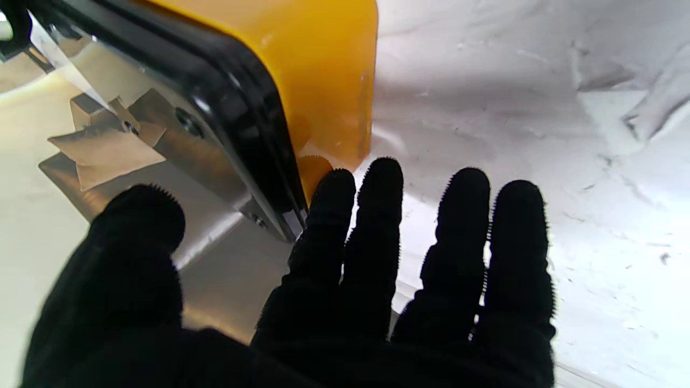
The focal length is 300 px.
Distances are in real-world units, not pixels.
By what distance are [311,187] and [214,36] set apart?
0.204ft

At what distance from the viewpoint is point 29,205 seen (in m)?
0.490

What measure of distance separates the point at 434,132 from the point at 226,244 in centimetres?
40.7

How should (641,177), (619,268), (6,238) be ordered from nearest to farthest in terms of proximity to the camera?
1. (641,177)
2. (619,268)
3. (6,238)

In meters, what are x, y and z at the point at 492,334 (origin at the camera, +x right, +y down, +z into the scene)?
(0.037, 0.033, 0.072)

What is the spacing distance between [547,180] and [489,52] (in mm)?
59

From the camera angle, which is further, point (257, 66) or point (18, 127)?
point (18, 127)

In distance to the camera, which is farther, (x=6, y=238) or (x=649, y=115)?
(x=6, y=238)

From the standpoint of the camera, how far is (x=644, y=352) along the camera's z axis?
0.160 meters

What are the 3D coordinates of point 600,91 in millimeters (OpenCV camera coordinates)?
(81, -33, 91)

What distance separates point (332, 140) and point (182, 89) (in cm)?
6.2

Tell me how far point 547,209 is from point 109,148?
2.350 feet

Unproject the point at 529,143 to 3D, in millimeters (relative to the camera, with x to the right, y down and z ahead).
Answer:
(75, -22, 117)

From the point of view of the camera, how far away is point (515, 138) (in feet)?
0.390

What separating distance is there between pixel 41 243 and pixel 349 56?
1.942ft

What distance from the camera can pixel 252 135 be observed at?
0.287 ft

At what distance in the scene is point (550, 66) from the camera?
0.094m

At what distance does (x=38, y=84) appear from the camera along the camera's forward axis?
27.07 inches

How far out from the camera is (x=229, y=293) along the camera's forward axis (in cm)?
41.6

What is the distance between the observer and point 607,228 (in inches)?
4.79

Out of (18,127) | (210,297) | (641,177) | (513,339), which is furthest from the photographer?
(18,127)

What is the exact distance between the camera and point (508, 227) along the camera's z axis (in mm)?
84

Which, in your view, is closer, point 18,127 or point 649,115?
point 649,115
